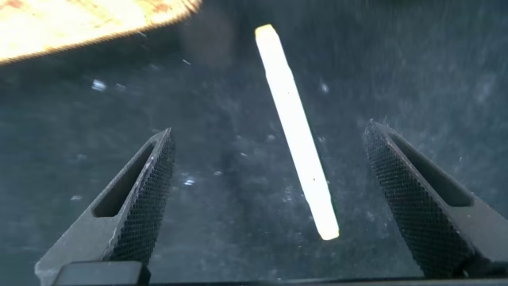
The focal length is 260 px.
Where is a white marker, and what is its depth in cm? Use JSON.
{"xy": [279, 75], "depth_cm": 17.7}
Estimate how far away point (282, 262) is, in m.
0.19
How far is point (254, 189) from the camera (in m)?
0.19
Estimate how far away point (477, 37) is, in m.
0.19
